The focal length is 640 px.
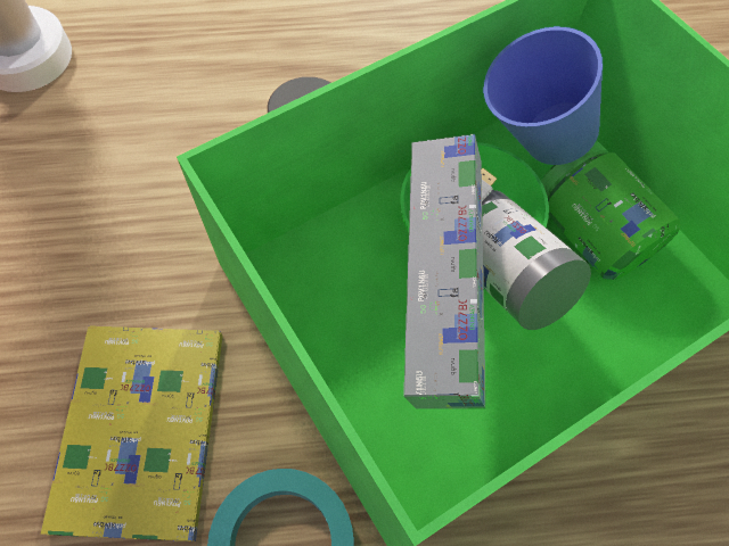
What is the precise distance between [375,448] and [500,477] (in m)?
0.184

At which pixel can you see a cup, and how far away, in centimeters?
(547,92), 58.1 centimeters

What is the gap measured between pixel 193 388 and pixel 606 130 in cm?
46.8

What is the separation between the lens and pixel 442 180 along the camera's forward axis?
46.7 centimetres

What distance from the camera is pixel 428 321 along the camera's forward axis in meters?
0.426

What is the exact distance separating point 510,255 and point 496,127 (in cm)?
25.2

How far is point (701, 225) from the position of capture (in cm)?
60.4

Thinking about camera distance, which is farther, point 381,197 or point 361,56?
point 361,56

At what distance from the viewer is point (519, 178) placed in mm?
607

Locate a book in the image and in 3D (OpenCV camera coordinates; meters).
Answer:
(136, 436), at (-0.187, 0.134, 0.522)

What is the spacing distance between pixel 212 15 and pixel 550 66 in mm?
406

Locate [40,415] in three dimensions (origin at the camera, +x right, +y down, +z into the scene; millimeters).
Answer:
(-276, 122, 539)

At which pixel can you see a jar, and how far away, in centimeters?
(608, 212), 55.1 centimeters

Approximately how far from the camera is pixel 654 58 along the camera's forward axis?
1.823 ft

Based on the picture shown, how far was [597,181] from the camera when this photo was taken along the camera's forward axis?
1.834 ft

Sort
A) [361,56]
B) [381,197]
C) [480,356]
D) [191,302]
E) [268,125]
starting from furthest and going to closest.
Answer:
[361,56] → [381,197] → [191,302] → [268,125] → [480,356]

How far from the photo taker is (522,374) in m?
0.563

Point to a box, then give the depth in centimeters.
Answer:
(445, 276), 43.6 centimeters

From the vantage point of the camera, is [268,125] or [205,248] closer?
[268,125]

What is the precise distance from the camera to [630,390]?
0.387 metres

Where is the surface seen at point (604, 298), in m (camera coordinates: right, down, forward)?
(0.220, 0.024, 0.596)
